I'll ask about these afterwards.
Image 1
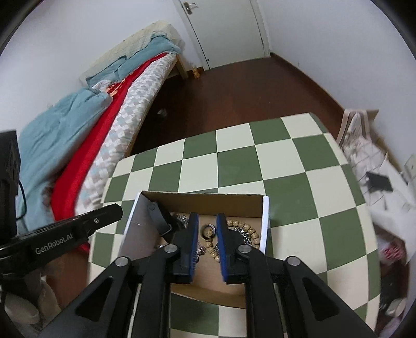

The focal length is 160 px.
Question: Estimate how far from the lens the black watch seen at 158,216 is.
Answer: 8.2 inches

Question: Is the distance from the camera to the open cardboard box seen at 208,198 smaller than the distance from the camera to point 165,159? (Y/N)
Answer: Y

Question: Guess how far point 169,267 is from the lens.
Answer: 2.6 inches

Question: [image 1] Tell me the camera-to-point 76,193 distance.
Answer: 13.8 inches

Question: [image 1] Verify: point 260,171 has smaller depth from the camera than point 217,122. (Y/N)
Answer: Y

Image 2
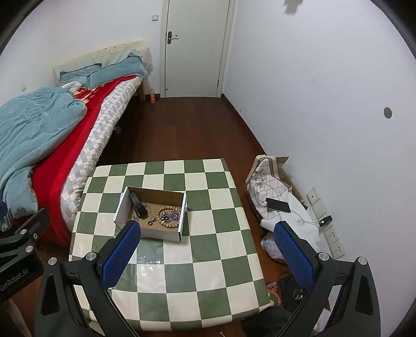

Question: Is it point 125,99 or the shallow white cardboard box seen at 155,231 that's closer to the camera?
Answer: the shallow white cardboard box seen at 155,231

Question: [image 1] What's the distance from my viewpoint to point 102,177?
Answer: 16.5 inches

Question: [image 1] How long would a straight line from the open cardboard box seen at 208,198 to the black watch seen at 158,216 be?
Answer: 3.0 inches

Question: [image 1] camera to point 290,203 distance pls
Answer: 8.2 inches

